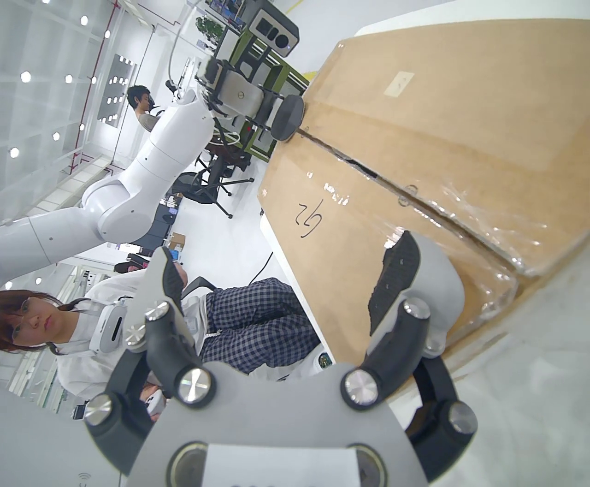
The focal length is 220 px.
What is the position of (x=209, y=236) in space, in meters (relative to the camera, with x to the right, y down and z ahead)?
(-1.125, 0.020, 3.131)

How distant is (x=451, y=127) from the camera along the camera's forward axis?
128mm

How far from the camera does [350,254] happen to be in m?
0.169

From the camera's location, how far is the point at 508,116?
0.103 metres

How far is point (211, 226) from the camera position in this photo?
314.8 centimetres

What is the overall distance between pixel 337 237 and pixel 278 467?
0.519 ft

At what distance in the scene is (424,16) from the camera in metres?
0.357

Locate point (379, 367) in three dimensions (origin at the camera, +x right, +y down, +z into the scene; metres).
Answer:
(0.026, 0.038, 0.061)

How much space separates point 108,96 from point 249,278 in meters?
5.946

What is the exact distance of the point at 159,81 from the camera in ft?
16.297

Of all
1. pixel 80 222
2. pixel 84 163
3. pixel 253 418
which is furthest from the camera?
pixel 84 163

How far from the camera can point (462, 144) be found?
12.0cm

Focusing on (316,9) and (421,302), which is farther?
(316,9)

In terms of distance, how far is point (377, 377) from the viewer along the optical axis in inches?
2.27

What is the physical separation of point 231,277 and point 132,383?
2.203 meters

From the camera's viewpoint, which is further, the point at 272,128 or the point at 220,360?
the point at 220,360

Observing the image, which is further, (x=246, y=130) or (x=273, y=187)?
(x=246, y=130)

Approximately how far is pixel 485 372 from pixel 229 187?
3.016 m

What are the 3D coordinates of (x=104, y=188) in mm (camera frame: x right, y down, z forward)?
(-340, -86, 395)

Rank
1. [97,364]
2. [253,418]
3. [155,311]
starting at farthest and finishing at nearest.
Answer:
[97,364] > [155,311] > [253,418]

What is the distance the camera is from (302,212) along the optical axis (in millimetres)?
246

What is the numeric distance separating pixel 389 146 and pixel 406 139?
0.54 inches

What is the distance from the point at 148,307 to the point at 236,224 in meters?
2.409
